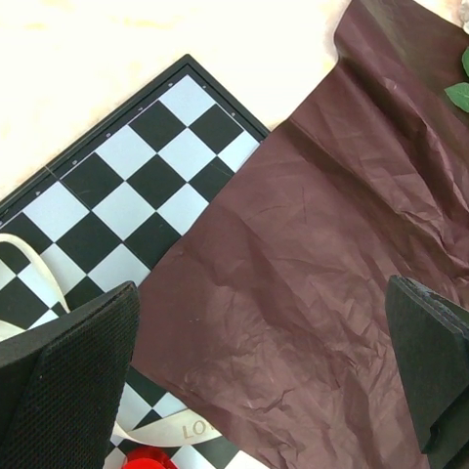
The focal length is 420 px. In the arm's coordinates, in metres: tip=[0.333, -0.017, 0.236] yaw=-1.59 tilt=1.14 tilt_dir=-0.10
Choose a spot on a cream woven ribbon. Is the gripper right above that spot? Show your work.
Cream woven ribbon: pixel (179, 430)
Spot straight below the gripper: (222, 322)
Offset right in the image ≈ -0.029 m
Offset up in the image ≈ -0.079 m
Image right, in the arm's axes = (cos(yaw), sin(yaw)) = (cos(-1.59), sin(-1.59)) = (-0.019, -1.000)
Image up, in the arm's axes = (-sin(yaw), cos(yaw)) = (1.000, -0.019)
Move = offset right · image right + offset up · image up = -0.029 · (-0.019, -1.000) + (-0.079) · (1.000, -0.019) = (-0.078, 0.031) m
Goal = tip + move = (0.333, -0.017) + (-0.078, 0.031) = (0.255, 0.014) m
Length of the move = √((-0.078)² + 0.031²) = 0.084 m
Lined up (within 0.02 m)? 0.084 ≥ 0.02, so no
